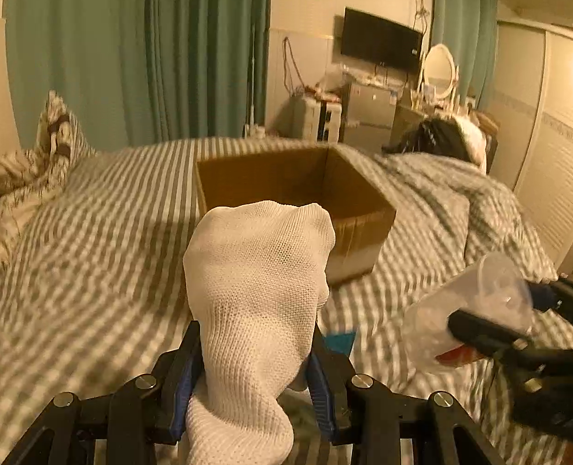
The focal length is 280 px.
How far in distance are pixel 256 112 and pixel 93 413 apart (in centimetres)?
239.2

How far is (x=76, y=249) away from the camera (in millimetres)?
318

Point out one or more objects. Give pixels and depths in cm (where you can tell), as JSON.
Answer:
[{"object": "mirror", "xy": [438, 71]}, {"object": "open cardboard box", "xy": [353, 243], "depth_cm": 31.4}, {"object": "white knit glove", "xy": [258, 301], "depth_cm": 8.5}, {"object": "wardrobe", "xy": [562, 126]}, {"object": "wall TV", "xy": [382, 44], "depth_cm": 187.2}, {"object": "grey-striped cover", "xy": [79, 264], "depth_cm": 29.6}]

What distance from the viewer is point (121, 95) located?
1307 millimetres

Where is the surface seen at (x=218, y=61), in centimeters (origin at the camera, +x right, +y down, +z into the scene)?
(-48.6, -135.7, 187.9)

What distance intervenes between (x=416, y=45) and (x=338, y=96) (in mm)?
988

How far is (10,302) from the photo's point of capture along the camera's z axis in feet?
0.812

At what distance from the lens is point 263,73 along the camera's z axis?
2.001 metres

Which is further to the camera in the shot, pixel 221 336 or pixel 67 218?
pixel 67 218

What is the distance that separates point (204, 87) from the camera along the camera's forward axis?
78.46 inches

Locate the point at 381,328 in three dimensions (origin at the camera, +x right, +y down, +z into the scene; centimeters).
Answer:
(11.7, 11.3, 31.4)

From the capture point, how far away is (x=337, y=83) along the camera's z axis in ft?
6.414

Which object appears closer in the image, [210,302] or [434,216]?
[210,302]

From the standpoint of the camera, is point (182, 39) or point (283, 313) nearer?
point (283, 313)

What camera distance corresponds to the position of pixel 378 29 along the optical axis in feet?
5.876

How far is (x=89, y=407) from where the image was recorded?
5.4cm

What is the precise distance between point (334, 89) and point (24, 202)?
2.108 m

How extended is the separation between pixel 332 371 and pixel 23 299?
332 millimetres
